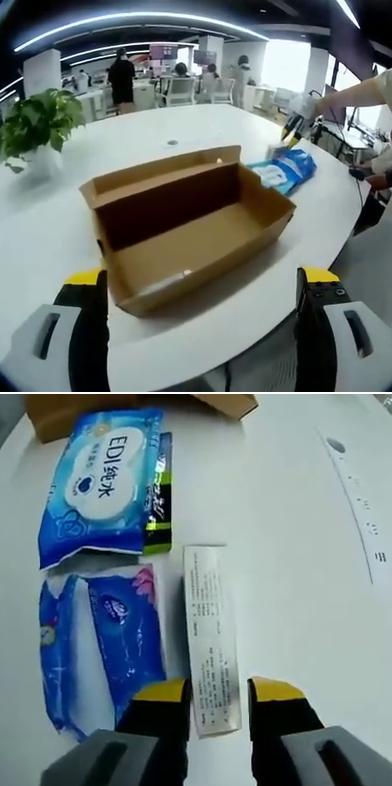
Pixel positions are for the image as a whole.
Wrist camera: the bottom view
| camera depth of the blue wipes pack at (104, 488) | 16.0 cm. |
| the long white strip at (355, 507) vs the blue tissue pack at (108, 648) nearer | The blue tissue pack. |
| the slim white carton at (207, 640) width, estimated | 2.8 cm. |
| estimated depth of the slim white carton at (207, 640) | 12.1 cm. |
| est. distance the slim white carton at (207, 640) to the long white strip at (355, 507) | 28.2 cm. |
